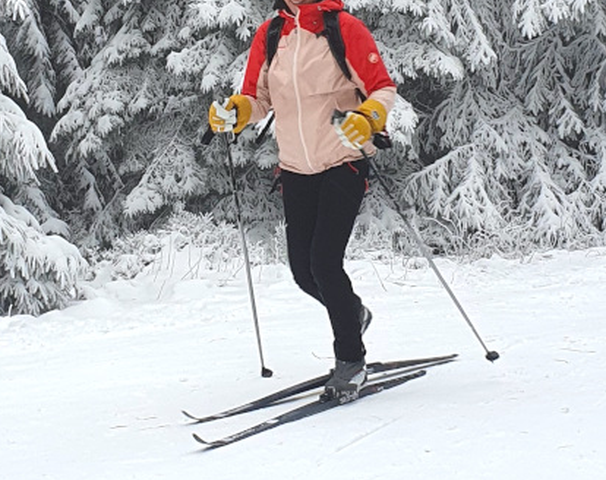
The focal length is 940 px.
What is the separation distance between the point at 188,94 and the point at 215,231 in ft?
5.88

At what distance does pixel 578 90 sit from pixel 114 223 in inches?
242

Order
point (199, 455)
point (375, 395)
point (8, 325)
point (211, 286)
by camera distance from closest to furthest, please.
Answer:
1. point (199, 455)
2. point (375, 395)
3. point (8, 325)
4. point (211, 286)

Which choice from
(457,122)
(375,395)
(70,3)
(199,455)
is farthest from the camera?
(70,3)

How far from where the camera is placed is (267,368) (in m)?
5.18

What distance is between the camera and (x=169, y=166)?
446 inches

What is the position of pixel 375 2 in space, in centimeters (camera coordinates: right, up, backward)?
(75, 247, -973)

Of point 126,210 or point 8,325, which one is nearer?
point 8,325

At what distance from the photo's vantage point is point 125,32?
37.8ft

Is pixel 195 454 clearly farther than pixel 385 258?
No

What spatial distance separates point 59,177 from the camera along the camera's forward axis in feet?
41.9

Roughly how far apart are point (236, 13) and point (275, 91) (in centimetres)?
529

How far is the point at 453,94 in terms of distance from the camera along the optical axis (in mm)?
10906

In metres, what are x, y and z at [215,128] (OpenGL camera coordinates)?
(-0.44, 0.56, -4.66)

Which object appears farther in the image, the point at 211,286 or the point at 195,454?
the point at 211,286

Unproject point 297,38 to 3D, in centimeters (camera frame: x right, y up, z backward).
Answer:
(-2, 97, -449)

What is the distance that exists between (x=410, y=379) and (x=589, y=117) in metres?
7.37

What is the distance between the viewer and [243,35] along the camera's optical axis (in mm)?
9720

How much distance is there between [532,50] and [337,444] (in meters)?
8.37

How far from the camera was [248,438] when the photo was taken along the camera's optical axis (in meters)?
3.89

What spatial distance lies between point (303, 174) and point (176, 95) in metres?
7.13

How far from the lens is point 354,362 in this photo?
4.48 metres

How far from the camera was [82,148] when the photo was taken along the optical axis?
11589 millimetres
